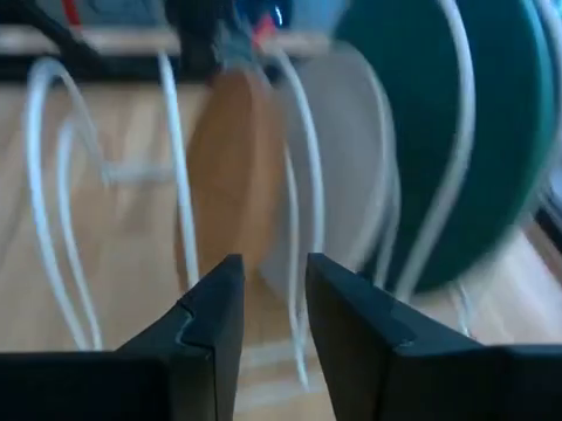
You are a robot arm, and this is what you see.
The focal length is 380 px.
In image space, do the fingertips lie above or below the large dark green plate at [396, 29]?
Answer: In the image, the fingertips are below the large dark green plate at [396, 29].
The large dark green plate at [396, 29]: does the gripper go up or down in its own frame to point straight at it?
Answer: In the end effector's frame, pointing straight at the large dark green plate at [396, 29] requires the gripper to move up.
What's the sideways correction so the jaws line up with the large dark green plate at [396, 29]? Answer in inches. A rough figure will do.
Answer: The off-center distance of the large dark green plate at [396, 29] from the gripper centerline is 3 in right.
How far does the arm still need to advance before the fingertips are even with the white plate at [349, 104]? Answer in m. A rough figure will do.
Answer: In the gripper's forward direction, the gap from the tips to the white plate at [349, 104] measures 0.17 m.
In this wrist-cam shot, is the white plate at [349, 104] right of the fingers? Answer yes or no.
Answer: Yes
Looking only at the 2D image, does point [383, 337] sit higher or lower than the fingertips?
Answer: Point [383, 337] is lower in the 2D image.
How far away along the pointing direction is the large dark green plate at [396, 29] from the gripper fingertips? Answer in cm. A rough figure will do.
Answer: For the fingertips to be even with the large dark green plate at [396, 29], the arm must advance 18 cm.
